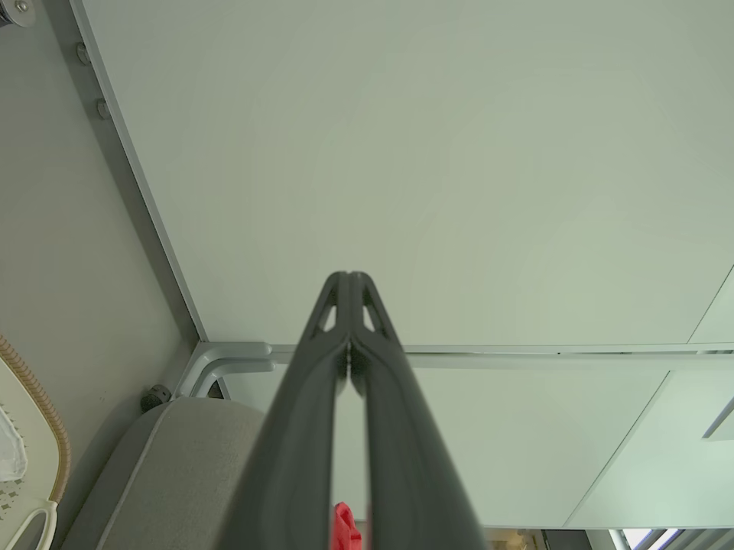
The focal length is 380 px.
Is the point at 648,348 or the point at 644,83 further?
the point at 648,348

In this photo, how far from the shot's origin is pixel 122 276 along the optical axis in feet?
2.300

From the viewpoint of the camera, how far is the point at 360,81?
558 millimetres

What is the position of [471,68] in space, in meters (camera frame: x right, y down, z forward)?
(0.153, -0.303, 0.543)

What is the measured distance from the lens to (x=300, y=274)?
788 millimetres

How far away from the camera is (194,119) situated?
58.9cm

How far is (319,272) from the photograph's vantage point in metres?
0.783

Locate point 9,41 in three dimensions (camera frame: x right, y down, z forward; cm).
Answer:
(-49.7, -32.6, 44.8)

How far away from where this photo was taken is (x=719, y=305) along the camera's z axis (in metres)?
0.800

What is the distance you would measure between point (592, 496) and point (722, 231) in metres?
1.071

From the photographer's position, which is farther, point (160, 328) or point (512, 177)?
point (160, 328)

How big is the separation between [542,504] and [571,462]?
310 mm

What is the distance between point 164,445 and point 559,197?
0.802 m

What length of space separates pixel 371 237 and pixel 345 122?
225 millimetres

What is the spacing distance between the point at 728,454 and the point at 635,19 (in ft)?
4.356

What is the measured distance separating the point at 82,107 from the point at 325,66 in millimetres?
431

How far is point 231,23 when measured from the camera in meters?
0.507

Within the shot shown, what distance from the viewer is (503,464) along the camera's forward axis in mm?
1214

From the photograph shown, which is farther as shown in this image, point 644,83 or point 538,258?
point 538,258

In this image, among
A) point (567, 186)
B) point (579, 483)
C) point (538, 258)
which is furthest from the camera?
point (579, 483)

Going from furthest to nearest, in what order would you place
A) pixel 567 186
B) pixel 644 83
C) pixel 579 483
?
pixel 579 483, pixel 567 186, pixel 644 83

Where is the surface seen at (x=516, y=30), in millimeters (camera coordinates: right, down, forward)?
(207, -338, 511)

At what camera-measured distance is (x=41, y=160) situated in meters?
0.511
